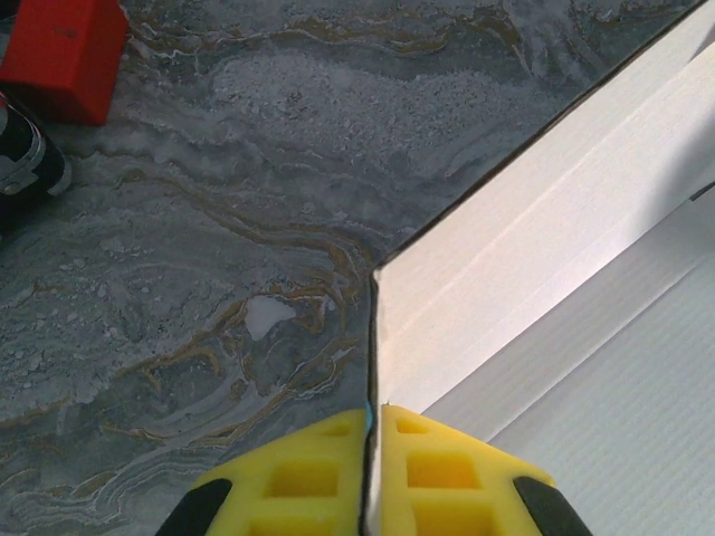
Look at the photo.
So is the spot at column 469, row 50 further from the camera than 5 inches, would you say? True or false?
True.
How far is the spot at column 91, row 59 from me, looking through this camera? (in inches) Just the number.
7.5
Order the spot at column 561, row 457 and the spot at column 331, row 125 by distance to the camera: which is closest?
spot at column 561, row 457
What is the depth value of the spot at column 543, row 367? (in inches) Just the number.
7.8
